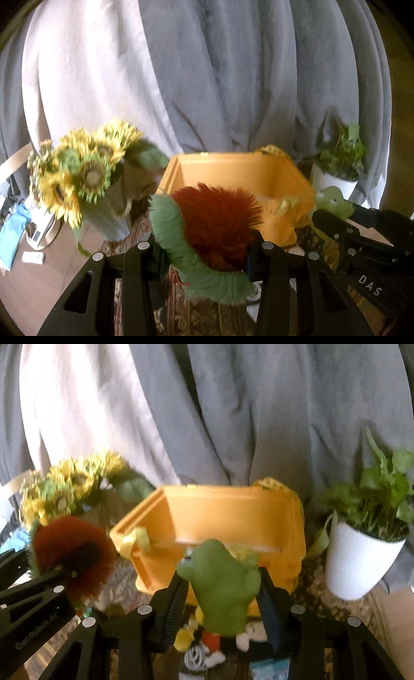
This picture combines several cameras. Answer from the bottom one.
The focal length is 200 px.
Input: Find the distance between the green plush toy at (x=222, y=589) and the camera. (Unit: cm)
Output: Approximately 9.6 cm.
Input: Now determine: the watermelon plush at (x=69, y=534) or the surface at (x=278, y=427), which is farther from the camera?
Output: The surface at (x=278, y=427) is further away.
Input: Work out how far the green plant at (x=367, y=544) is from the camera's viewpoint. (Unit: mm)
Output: 194 mm or so.
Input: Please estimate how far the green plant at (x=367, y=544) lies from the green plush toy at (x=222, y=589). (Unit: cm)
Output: It's about 22.7 cm.
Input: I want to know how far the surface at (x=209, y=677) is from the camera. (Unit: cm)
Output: Looks like 20.4 cm.
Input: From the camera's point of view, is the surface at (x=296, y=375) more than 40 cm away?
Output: nope
